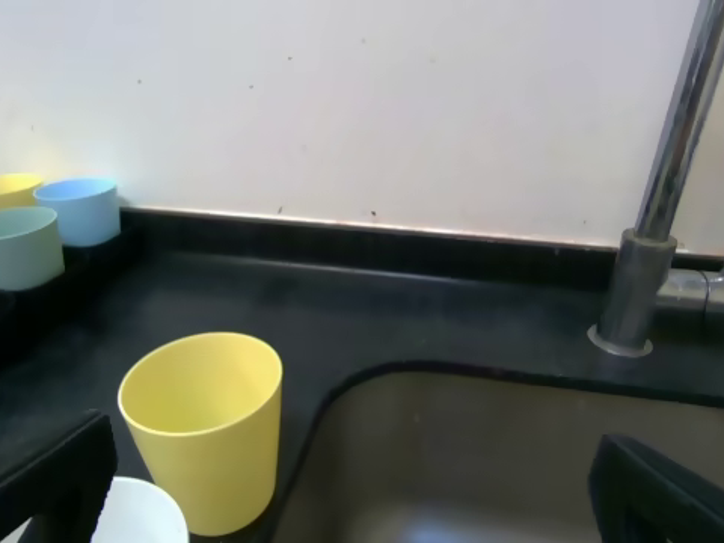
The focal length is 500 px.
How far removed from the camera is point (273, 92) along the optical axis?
0.469 metres

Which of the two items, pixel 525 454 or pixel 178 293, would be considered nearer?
pixel 525 454

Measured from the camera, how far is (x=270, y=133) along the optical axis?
486 millimetres

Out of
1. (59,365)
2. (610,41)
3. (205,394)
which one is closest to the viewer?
(205,394)

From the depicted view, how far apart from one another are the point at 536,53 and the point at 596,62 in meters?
0.049

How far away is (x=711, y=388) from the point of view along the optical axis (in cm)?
36.0

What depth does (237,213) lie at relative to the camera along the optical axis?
0.530 metres

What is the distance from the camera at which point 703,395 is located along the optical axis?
0.354 m

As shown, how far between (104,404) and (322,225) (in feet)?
0.850

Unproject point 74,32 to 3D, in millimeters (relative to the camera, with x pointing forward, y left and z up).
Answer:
(480, 283, 236)

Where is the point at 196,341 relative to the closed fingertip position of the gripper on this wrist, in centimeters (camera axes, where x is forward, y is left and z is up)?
(17.0, 8.9, -0.3)

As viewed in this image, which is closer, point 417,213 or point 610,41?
point 610,41

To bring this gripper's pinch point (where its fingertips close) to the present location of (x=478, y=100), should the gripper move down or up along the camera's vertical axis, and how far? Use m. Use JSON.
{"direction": "up", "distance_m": 0.187}

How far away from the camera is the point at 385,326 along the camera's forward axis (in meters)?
0.425

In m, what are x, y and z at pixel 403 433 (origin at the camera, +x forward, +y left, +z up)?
(0.401, -0.034, -0.132)

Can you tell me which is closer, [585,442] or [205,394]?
[205,394]

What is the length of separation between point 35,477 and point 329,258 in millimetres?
445

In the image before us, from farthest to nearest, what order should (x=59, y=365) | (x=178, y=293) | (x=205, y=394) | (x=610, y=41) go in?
(x=178, y=293) > (x=610, y=41) > (x=59, y=365) > (x=205, y=394)

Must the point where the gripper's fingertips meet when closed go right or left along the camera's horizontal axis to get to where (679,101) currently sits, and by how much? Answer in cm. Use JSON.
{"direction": "right", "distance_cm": 20.6}

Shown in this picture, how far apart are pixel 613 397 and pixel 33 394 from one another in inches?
16.53

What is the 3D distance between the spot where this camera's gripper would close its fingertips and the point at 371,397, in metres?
0.284

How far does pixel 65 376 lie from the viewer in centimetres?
36.3

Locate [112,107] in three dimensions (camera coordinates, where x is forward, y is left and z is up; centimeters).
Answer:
(50.7, 25.9, 17.0)

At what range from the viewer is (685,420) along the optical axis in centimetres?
36.1

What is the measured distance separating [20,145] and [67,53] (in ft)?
0.436

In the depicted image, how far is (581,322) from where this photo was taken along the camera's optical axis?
0.431 m

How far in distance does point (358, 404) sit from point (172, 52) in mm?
373
